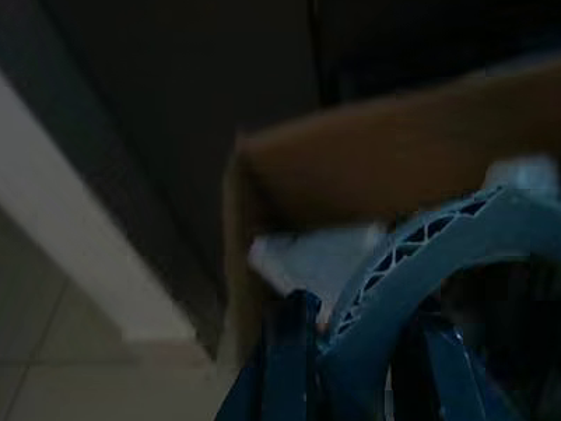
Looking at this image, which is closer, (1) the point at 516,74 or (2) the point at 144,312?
(1) the point at 516,74

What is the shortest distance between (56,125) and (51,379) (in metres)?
0.539

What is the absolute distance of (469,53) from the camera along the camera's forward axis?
382 millimetres

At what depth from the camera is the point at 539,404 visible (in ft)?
0.949

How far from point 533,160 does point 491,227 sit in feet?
1.028

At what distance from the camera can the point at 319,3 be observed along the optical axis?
0.413 m

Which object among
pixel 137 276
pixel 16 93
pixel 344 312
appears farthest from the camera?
pixel 137 276

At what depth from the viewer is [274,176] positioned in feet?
1.259

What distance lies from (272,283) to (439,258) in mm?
258

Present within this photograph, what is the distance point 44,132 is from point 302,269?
0.303 m

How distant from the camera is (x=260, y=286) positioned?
1.113ft

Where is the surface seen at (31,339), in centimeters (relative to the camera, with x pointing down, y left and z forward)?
(21.6, 41.6, 96.7)

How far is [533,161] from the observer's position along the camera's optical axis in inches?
14.30

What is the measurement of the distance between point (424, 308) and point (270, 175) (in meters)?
0.301

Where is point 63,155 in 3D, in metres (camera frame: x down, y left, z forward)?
(-0.050, 0.198, 0.534)

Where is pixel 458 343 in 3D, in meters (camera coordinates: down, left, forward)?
(0.019, -0.025, 0.078)

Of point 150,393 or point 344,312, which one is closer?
point 344,312

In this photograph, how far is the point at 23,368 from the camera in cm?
93.4

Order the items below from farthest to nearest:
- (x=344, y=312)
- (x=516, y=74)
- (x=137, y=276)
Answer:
(x=137, y=276), (x=516, y=74), (x=344, y=312)

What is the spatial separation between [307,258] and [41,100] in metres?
0.306

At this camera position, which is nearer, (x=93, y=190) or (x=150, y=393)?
(x=93, y=190)

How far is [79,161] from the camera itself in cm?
55.2

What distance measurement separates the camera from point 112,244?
64.2 cm
